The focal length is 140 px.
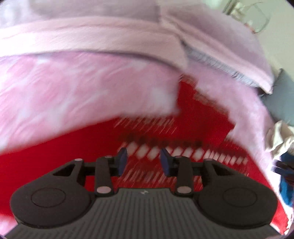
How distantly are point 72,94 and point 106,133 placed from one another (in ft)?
0.344

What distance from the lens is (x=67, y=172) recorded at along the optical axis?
7.8cm

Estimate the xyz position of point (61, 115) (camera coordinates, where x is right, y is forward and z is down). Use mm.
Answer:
(-142, 201, -6)

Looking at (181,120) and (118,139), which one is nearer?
(118,139)

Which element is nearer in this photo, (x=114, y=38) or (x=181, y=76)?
(x=114, y=38)

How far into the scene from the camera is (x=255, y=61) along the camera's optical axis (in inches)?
16.57

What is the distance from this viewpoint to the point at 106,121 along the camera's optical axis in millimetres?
215

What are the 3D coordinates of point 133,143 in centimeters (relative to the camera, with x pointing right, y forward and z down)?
(-1.9, 21.1, 3.7)

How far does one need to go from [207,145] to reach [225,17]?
598 millimetres

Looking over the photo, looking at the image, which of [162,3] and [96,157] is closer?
[96,157]

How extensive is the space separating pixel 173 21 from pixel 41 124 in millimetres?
383

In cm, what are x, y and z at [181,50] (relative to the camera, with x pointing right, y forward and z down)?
(10.0, 33.3, -18.7)

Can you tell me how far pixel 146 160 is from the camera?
0.204m

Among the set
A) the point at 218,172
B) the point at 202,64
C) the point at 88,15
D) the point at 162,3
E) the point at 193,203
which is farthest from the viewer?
the point at 202,64

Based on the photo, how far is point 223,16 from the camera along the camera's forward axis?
1.377ft

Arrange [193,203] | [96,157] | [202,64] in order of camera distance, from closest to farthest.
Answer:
[193,203]
[96,157]
[202,64]

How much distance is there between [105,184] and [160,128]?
0.184m

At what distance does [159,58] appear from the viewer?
0.332 meters

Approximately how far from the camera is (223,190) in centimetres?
5.4

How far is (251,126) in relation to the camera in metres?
0.374

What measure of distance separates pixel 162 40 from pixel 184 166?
31.5 cm

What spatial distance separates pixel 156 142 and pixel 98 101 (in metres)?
0.125

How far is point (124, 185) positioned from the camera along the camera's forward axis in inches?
6.87
